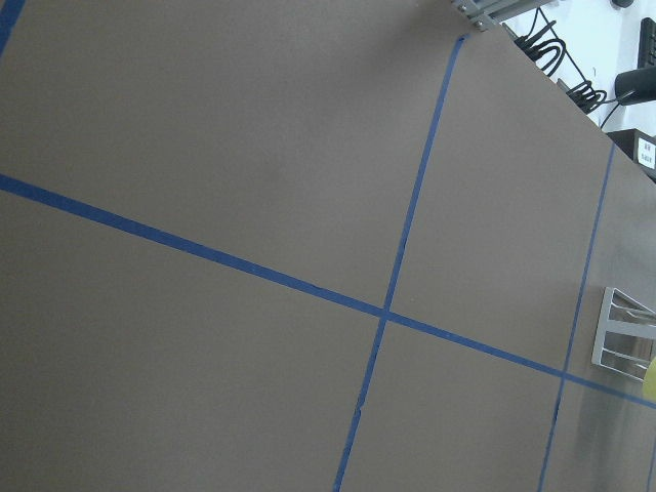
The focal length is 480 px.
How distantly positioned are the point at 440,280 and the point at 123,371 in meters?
0.359

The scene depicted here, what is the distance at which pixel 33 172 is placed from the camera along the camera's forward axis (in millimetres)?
330

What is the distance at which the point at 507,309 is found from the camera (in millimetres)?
648

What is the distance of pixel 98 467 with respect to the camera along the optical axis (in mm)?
360

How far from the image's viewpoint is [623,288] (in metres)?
0.841

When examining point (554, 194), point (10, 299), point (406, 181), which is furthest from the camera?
point (554, 194)

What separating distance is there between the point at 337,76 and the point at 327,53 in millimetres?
23

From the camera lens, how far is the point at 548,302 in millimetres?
705

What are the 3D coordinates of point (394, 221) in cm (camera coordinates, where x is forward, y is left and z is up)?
(52.3, -7.2, 3.0)

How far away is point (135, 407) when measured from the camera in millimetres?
374

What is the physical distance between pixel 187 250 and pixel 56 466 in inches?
7.20

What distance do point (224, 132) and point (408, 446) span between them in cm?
39.8

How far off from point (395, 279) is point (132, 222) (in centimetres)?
28.1

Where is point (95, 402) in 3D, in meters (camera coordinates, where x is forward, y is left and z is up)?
(0.358, 0.175, -0.115)

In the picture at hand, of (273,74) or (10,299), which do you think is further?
(273,74)

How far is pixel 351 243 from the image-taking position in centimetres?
49.1

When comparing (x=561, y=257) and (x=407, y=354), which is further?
(x=561, y=257)

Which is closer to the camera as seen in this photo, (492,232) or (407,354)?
(407,354)

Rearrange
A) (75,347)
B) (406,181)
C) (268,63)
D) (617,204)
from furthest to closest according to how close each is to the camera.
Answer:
1. (617,204)
2. (406,181)
3. (268,63)
4. (75,347)

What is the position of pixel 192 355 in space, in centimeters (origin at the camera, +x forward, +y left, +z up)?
(39.9, 11.4, -8.9)

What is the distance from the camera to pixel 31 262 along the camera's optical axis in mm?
331

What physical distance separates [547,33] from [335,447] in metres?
0.791

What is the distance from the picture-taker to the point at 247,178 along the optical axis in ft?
1.386
